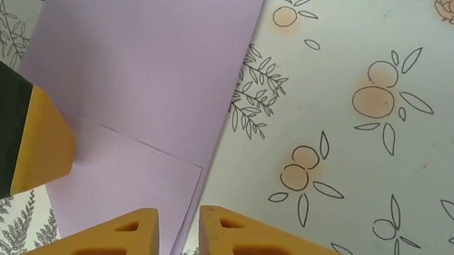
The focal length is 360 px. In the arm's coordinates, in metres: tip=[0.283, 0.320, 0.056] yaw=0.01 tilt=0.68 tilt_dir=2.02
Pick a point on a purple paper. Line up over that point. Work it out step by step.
Purple paper: pixel (149, 19)
Where the gripper would land: (215, 204)
Gap right in the picture ~ -0.026 m
Gap up in the picture ~ 0.074 m
Picture right, in the arm's axes = (cos(yaw), sin(yaw)) = (cos(0.01), sin(0.01)) = (1.000, 0.010)
Picture up, in the arm's axes = (-sin(yaw), cos(yaw)) = (-0.010, 1.000)
Move = gap right * picture right + gap up * picture up = -0.026 * (1.000, 0.010) + 0.074 * (-0.010, 1.000) = (-0.027, 0.074) m
New position = tip + move = (0.283, 0.320) + (-0.027, 0.074) = (0.256, 0.394) m
Length of the move = sqrt((-0.027)**2 + 0.074**2) = 0.079 m
Lined up before the move (within 0.02 m)? 0.079 >= 0.02, so no
